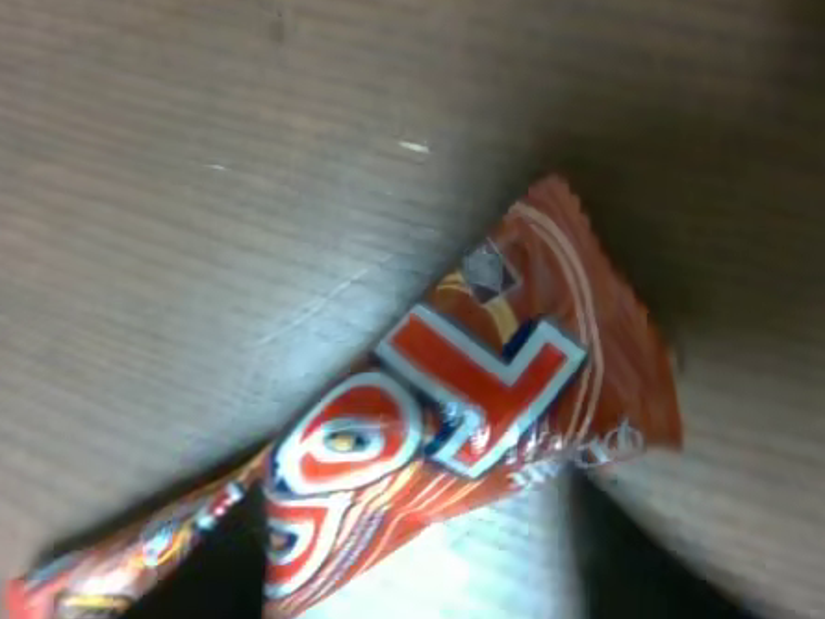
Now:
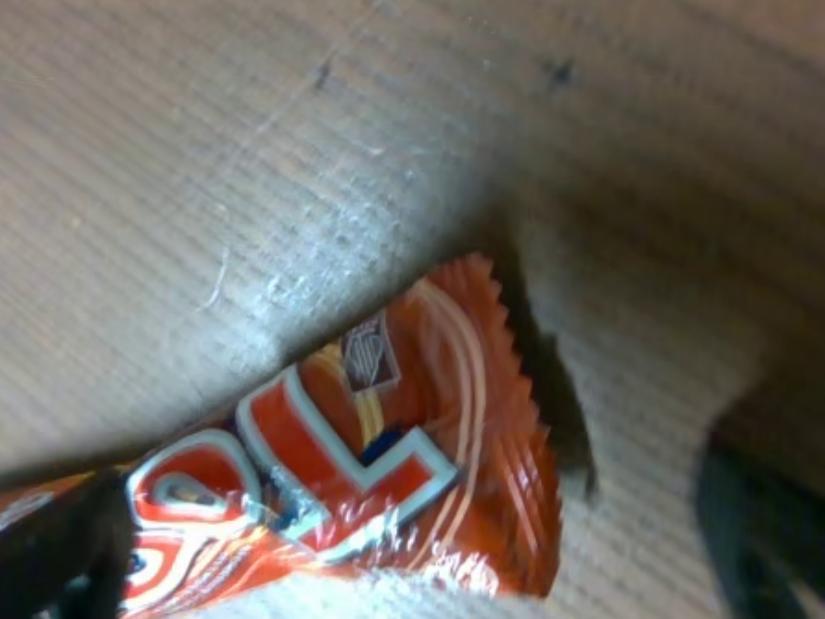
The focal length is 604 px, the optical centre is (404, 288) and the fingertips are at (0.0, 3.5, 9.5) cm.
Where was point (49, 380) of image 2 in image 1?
[117, 399]
